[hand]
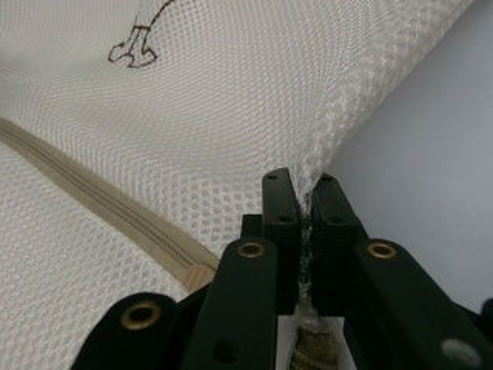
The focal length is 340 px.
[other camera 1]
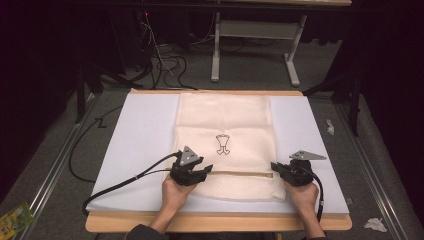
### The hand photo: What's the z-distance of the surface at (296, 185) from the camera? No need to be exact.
~10 cm

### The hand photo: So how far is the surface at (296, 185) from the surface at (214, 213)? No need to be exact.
~4 cm

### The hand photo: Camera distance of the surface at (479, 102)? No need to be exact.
~14 cm

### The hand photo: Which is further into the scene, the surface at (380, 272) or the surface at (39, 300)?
the surface at (39, 300)

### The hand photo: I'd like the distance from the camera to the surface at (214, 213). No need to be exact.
~13 cm

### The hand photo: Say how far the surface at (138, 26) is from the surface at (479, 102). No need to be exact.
~21 cm

